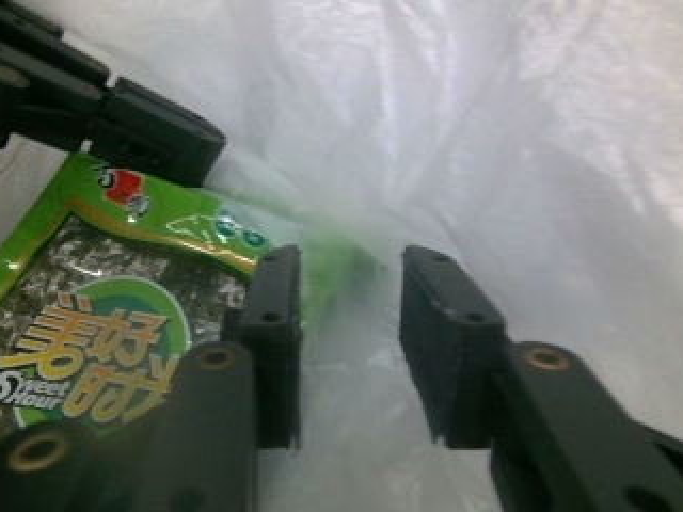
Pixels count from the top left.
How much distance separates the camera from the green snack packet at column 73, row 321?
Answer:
The green snack packet at column 73, row 321 sits about 0.140m away.
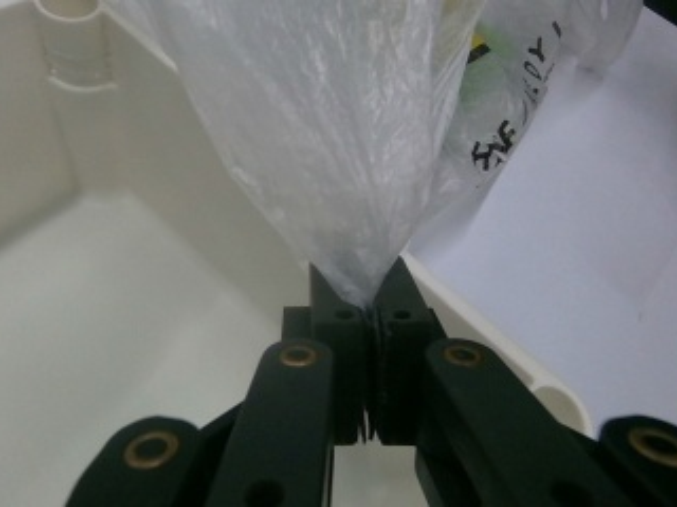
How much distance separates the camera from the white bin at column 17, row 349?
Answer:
The white bin at column 17, row 349 sits about 0.149m away.
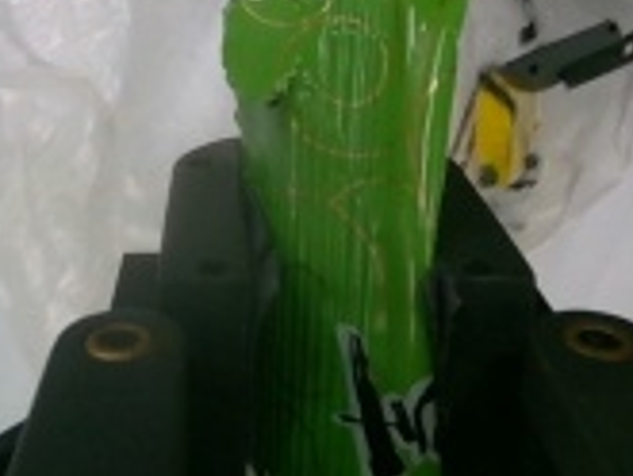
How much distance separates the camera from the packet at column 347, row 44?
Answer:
The packet at column 347, row 44 sits about 0.084m away.
